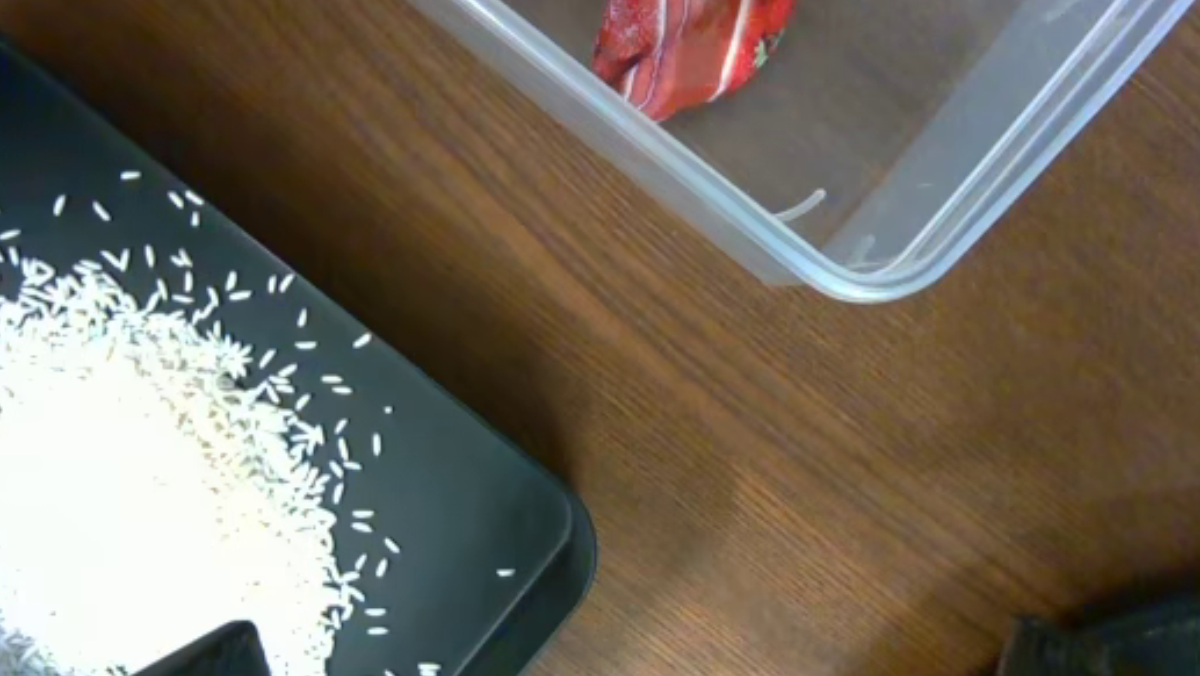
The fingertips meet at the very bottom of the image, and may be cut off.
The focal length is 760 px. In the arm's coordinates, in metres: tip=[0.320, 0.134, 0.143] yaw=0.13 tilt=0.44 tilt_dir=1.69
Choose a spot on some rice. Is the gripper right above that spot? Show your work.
Rice: pixel (103, 484)
Going straight down, the gripper lands at: (635, 486)
Error right in the picture: about -0.173 m
Error up in the picture: about 0.000 m
Picture right, in the arm's axes = (cos(yaw), sin(yaw)) = (cos(0.13), sin(0.13)) = (0.992, 0.130)
Picture up, in the arm's axes = (-sin(yaw), cos(yaw)) = (-0.130, 0.992)
Move = error right * picture right + error up * picture up = -0.173 * (0.992, 0.130) + 0.000 * (-0.130, 0.992) = (-0.172, -0.022) m
New position = tip + move = (0.320, 0.134) + (-0.172, -0.022) = (0.148, 0.112) m
Distance to move = sqrt((-0.172)^2 + (-0.022)^2) = 0.173 m
Lined up (within 0.02 m)? 0.173 >= 0.02, so no
